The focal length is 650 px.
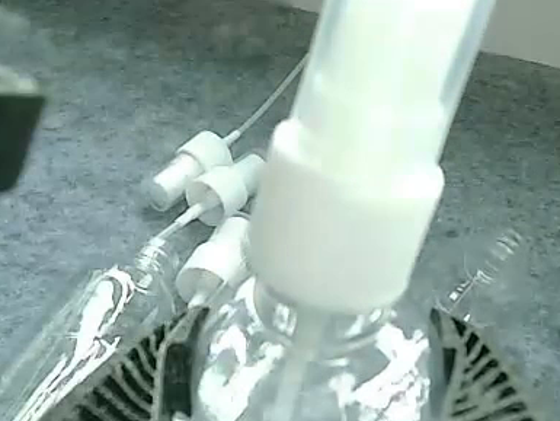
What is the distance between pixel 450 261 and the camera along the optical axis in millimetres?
281

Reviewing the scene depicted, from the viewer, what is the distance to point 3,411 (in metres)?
0.220

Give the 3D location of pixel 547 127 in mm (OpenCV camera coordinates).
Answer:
(149, -46, 363)

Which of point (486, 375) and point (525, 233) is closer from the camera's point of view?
point (486, 375)

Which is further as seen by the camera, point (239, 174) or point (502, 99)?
point (502, 99)

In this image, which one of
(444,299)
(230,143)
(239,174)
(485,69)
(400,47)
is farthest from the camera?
(485,69)

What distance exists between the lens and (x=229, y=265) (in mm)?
249

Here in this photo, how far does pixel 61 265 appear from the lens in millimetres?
272

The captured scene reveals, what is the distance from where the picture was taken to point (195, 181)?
0.941ft

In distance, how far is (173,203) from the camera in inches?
11.65

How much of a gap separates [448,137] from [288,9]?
0.597 feet

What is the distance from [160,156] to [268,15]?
7.09 inches

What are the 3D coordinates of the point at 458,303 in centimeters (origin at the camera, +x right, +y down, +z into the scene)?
(7.2, 3.7, 26.2)

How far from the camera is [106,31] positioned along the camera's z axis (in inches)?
17.16

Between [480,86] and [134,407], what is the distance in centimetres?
34.7

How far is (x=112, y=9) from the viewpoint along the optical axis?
0.460m

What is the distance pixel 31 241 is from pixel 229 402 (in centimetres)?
20.1

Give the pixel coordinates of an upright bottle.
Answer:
(290,410)
